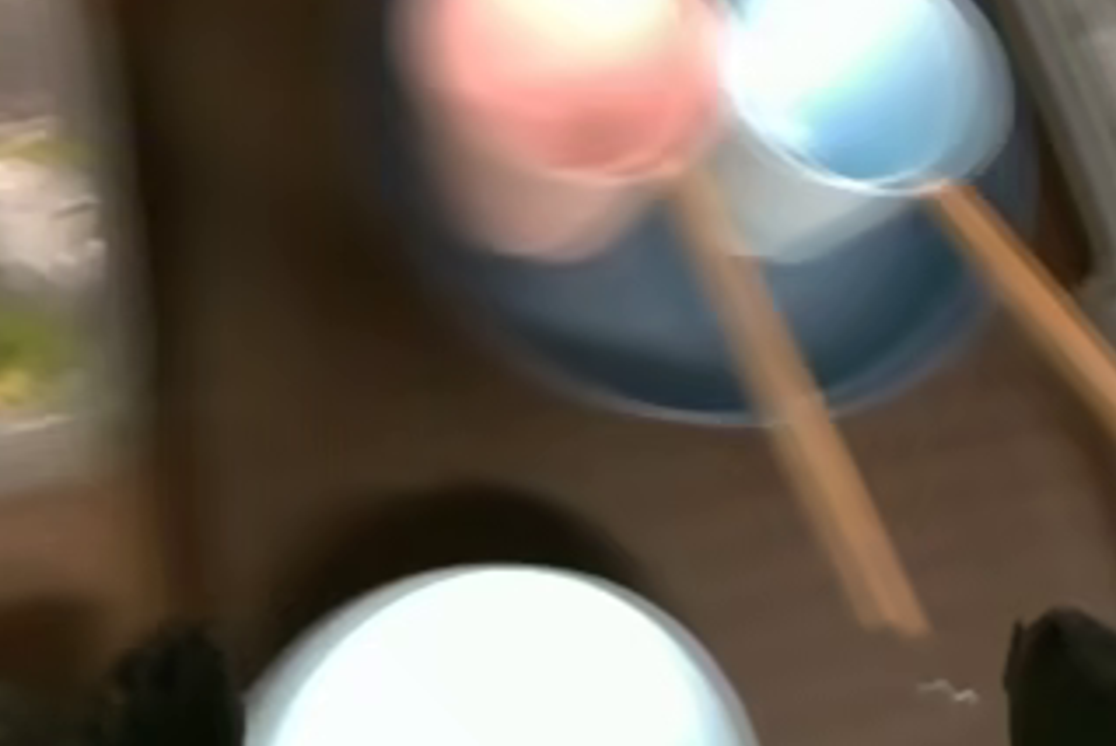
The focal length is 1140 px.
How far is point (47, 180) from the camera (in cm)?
32.4
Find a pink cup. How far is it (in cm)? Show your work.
Pixel: (554, 8)
Edge pixels: (407, 84), (715, 84)
Size in pixels = 715 - 407 = 308 px
Actual size ≈ 7.8 cm
Depth = focal length · actual size / size in pixels = 1140 · 7.8 / 308 = 28.9 cm
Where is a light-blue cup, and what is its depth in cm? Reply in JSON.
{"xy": [865, 71], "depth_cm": 33.6}
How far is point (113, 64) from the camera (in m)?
0.352
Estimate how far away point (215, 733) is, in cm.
9.2
